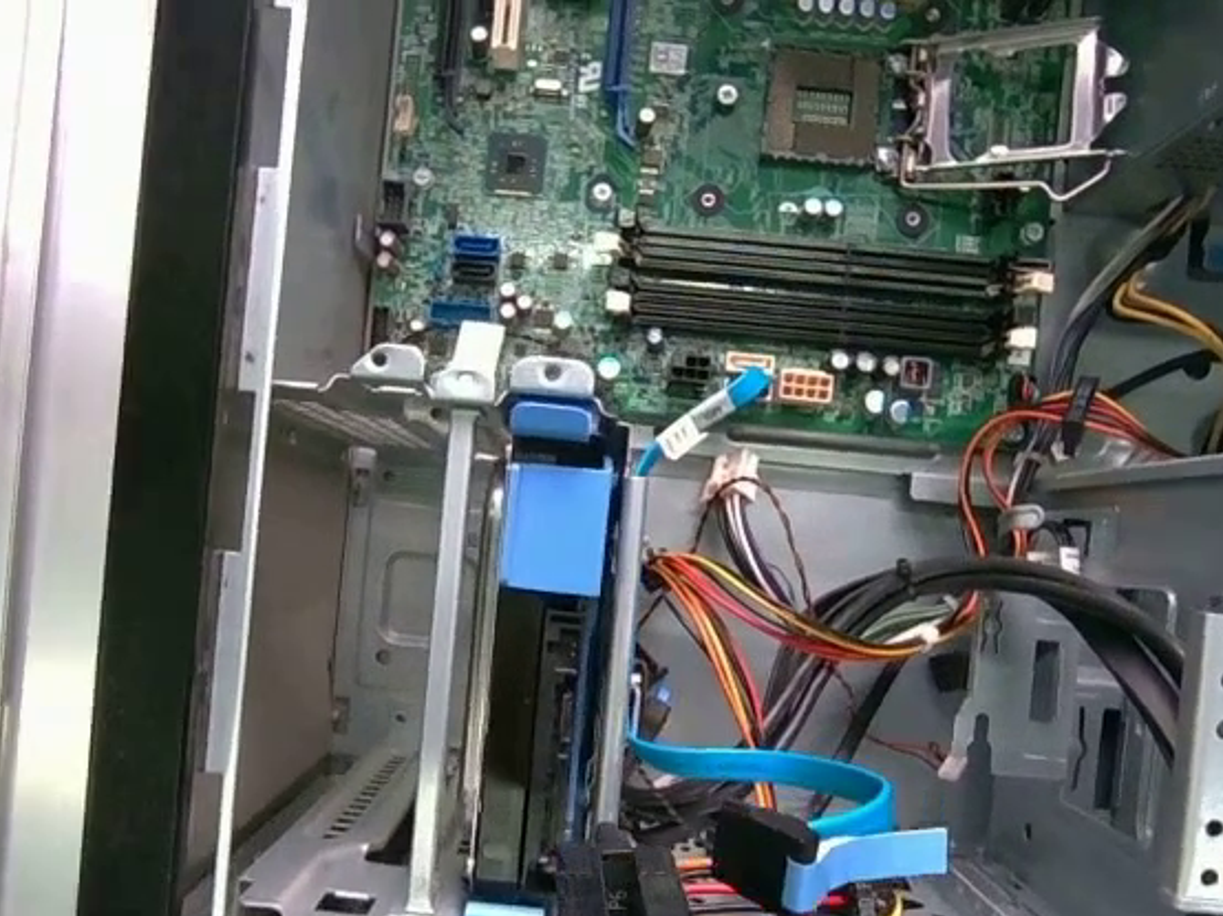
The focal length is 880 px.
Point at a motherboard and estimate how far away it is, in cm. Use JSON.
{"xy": [656, 186], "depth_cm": 31.8}
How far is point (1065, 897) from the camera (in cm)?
27.2
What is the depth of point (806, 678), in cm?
27.6
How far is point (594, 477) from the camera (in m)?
0.181
